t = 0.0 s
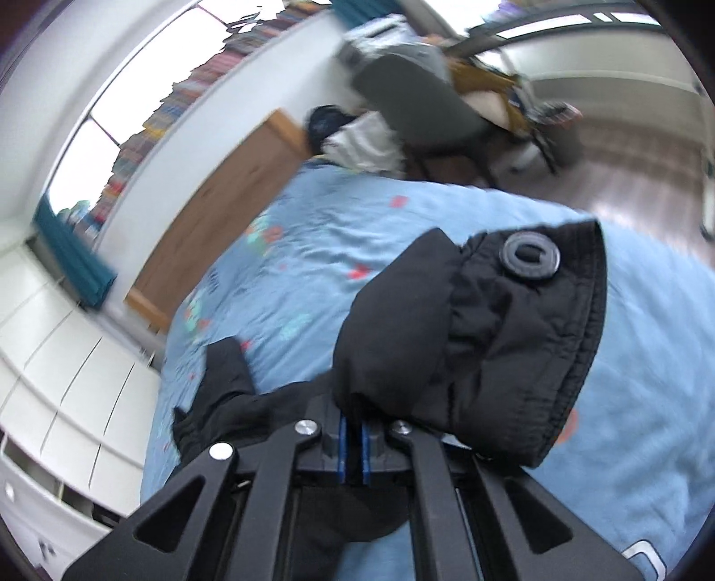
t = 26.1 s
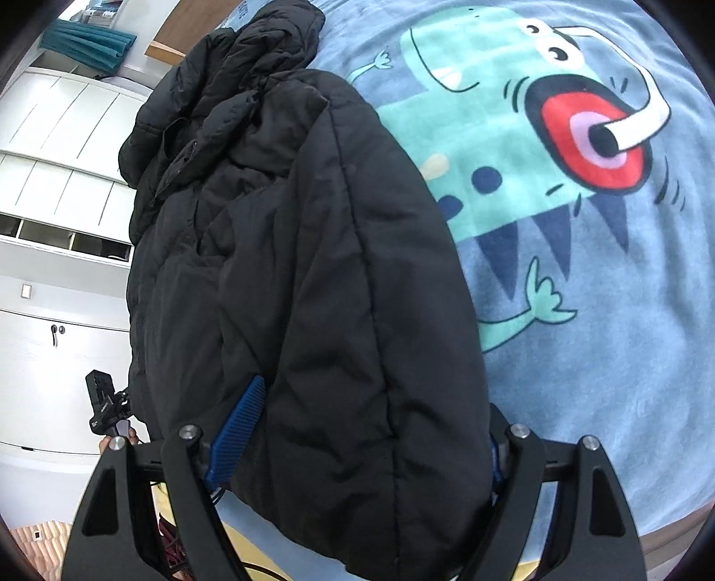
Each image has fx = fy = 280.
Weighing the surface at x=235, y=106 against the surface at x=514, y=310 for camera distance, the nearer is the surface at x=514, y=310.
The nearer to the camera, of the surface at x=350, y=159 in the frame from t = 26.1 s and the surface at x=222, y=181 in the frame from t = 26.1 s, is the surface at x=350, y=159 in the frame from t = 26.1 s.
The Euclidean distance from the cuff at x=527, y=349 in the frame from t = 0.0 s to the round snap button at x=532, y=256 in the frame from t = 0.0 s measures 0.033 meters.
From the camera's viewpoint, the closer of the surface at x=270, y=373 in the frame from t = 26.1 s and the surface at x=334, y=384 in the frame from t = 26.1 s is the surface at x=334, y=384 in the frame from t = 26.1 s.
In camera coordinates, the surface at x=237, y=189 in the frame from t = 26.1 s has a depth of 0.160 meters.
